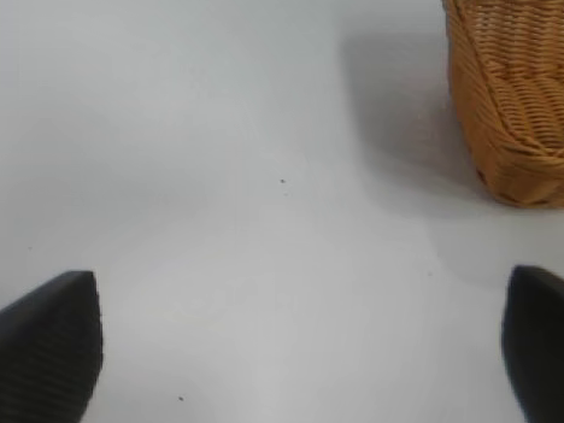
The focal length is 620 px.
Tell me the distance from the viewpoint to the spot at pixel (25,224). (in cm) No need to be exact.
43
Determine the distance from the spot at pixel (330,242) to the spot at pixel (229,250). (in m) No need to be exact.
0.07
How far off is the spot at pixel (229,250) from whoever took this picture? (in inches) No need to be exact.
17
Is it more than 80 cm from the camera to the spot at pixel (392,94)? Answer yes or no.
no
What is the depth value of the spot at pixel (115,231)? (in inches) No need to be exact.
17
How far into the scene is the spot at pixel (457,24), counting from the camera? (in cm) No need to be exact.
45
